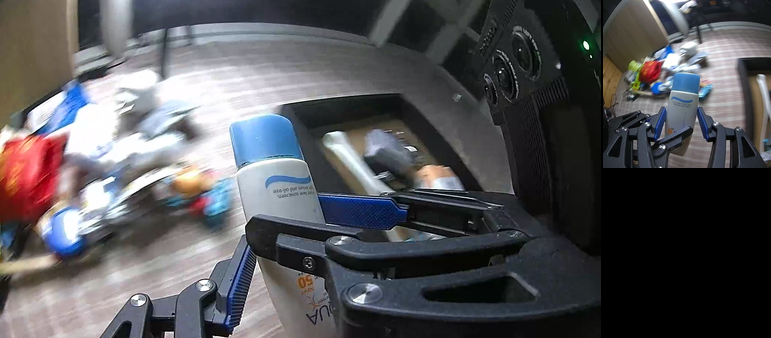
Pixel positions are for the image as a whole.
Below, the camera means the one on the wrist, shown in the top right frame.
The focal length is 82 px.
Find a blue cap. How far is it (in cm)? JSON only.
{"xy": [686, 81], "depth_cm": 11.2}
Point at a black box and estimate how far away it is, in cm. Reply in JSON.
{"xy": [741, 78], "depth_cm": 17.0}
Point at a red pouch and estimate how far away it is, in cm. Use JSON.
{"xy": [650, 72], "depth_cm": 30.0}
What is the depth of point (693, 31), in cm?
40.0
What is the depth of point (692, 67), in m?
0.249
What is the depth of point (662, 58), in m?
0.363
